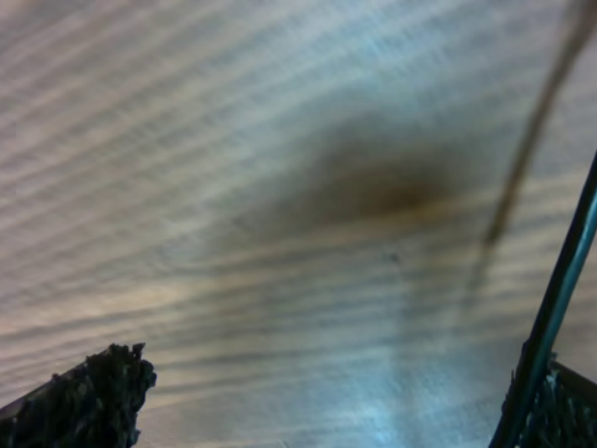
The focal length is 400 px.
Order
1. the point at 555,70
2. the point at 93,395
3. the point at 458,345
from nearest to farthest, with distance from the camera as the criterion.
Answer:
the point at 93,395
the point at 555,70
the point at 458,345

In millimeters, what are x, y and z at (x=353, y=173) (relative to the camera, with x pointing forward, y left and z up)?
(131, -18, 16)

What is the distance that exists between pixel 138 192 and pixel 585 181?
147 mm

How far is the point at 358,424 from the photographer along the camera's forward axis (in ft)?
0.483

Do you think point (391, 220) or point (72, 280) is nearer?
point (391, 220)

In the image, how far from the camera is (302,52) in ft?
0.415

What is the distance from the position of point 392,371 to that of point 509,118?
9.3 cm

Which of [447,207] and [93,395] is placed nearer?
[93,395]

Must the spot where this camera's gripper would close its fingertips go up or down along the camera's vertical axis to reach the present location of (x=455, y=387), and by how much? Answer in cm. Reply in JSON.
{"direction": "down", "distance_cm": 2.3}

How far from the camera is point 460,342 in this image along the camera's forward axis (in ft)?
0.441

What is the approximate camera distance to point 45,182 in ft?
0.498

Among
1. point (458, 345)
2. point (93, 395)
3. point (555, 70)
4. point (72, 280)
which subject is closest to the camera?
point (93, 395)

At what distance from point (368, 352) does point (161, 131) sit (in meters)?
0.105

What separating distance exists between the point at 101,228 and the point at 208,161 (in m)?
0.048

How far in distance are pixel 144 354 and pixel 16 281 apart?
56 mm

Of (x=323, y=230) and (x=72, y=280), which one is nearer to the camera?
(x=323, y=230)

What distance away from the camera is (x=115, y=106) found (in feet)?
0.464

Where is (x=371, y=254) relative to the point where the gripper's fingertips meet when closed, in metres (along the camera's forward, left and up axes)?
(0.040, -0.017, 0.024)

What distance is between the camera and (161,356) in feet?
0.514

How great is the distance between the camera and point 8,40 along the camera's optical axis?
0.473ft

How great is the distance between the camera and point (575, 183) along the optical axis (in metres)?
0.118

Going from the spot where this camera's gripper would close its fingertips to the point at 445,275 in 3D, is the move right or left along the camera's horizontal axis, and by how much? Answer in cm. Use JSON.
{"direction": "right", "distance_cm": 4.2}

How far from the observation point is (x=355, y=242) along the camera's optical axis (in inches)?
5.30

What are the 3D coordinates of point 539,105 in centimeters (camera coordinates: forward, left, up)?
(11.6, -7.3, 3.6)

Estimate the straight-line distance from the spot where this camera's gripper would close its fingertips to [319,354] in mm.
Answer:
52

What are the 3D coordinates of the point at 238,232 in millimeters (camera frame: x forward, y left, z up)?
(142, 20, -3)

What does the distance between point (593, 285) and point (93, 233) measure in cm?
17.3
